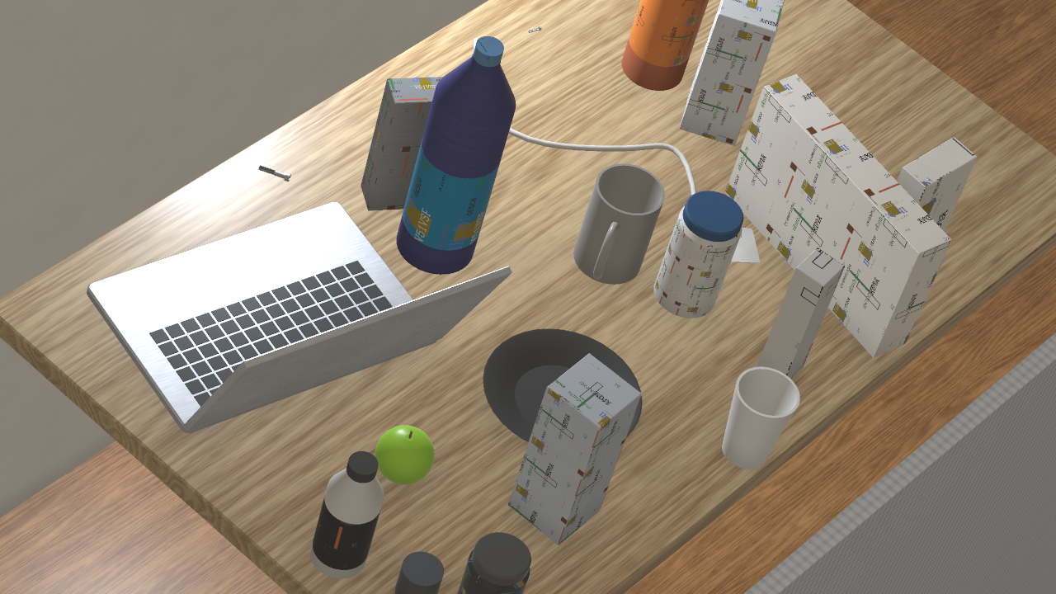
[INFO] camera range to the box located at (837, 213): 362 centimetres
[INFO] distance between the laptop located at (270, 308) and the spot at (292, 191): 19 centimetres
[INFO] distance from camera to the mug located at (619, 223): 357 centimetres
